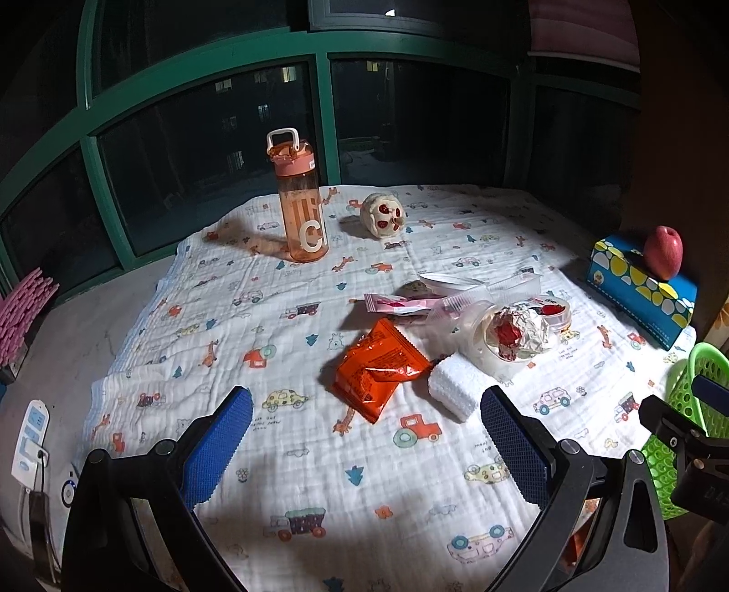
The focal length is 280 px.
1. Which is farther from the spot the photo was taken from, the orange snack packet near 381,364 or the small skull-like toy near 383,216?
small skull-like toy
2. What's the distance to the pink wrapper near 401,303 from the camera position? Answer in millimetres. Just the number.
325
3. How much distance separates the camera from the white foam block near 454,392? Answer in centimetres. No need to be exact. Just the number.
25
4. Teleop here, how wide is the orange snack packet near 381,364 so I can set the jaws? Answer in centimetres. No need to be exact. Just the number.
6
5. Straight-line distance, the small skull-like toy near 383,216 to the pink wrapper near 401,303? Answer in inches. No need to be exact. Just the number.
9
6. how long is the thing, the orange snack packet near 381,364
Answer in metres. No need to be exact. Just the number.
0.10
